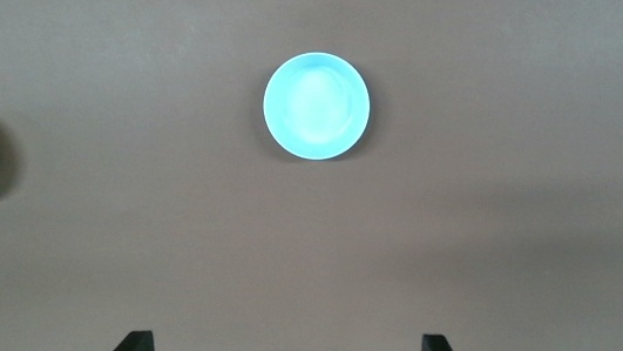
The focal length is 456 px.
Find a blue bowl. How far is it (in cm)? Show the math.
Pixel: (317, 106)
Endpoints: (278, 68), (354, 144)
Size in the image = √((354 - 278)² + (144 - 68)²) = 107 px
Physical size ≈ 12.4 cm
Distance from the camera = focal length · physical size / size in the image = 456 · 12.4 / 107 = 52.8 cm
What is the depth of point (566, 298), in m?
0.595
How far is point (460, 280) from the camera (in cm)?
59.5
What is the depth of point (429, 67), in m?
0.546
